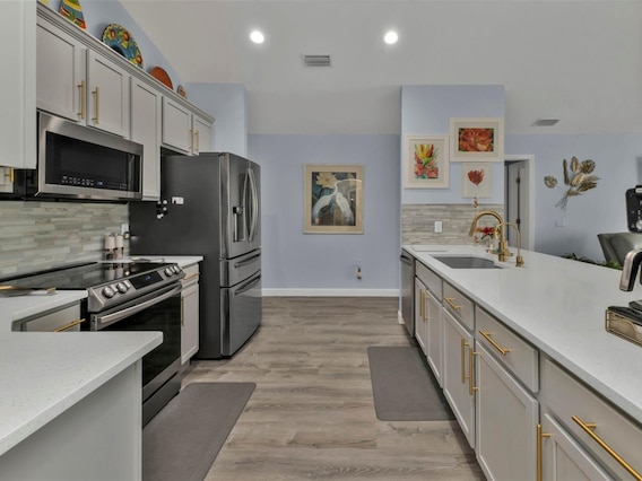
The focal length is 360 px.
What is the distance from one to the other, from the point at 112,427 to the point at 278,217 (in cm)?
472

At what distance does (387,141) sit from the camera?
17.7 ft

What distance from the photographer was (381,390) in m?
2.53

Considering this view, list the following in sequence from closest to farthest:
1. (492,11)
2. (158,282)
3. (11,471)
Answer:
(11,471) → (158,282) → (492,11)

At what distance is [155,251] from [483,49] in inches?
146

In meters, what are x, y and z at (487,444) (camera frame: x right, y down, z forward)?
(0.66, 0.80, 1.43)

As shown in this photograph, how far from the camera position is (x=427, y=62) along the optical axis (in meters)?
3.85

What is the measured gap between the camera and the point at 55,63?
6.64ft

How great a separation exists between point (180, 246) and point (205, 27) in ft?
7.24

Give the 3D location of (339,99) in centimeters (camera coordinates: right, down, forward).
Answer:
(24, -178, 459)

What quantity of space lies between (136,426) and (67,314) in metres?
0.93

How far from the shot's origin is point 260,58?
12.8 ft

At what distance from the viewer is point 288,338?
3.63 m

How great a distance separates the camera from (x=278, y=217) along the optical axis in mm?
5512

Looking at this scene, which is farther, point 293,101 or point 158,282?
point 293,101

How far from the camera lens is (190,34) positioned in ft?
11.9

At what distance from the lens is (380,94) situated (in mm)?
4429

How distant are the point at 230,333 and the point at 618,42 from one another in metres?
4.76

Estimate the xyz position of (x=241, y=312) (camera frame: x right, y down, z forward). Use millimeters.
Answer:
(-714, 644, 3273)

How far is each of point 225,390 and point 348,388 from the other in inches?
33.9

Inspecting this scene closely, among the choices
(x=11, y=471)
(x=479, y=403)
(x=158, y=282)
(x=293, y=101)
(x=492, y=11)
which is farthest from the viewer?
(x=293, y=101)

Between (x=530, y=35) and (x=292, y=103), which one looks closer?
(x=530, y=35)

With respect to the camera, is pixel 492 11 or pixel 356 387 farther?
pixel 492 11
